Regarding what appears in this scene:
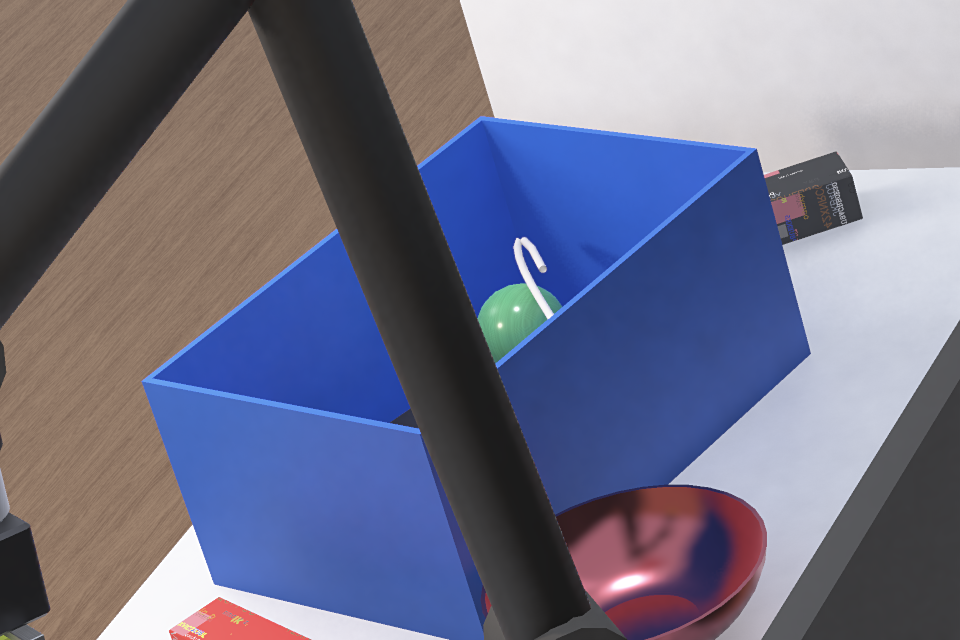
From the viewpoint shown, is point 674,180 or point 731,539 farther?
point 674,180

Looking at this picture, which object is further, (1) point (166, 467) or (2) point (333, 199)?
(1) point (166, 467)

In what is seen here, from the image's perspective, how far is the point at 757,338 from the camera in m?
2.804

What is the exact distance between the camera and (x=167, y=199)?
18.047ft

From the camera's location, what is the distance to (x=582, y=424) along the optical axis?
266.9cm

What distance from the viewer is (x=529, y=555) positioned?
235.7cm

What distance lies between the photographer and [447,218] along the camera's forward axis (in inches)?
115.16

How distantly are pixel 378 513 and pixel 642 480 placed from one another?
0.207 metres

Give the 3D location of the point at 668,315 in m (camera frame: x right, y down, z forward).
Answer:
(0.130, -0.003, 2.725)

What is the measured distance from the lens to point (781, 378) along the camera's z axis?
2.831 metres

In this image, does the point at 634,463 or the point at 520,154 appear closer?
the point at 634,463

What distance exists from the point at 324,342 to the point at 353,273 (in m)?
0.056

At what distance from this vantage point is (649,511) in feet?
8.677

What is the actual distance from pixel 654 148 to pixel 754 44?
340 millimetres

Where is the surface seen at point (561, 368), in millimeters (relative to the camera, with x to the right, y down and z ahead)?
(54, 32, 2646)

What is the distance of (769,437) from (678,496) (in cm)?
15.3

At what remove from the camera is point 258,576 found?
2754 millimetres

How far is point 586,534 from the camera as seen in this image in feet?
8.687

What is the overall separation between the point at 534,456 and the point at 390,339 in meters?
0.365

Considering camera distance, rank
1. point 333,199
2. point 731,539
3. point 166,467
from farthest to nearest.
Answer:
point 166,467
point 731,539
point 333,199

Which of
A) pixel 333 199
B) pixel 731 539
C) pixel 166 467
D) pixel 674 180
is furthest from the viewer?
pixel 166 467

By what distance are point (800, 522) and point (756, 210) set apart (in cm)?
24.9

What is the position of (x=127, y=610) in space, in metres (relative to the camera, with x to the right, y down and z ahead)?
(-0.249, 0.205, 2.796)
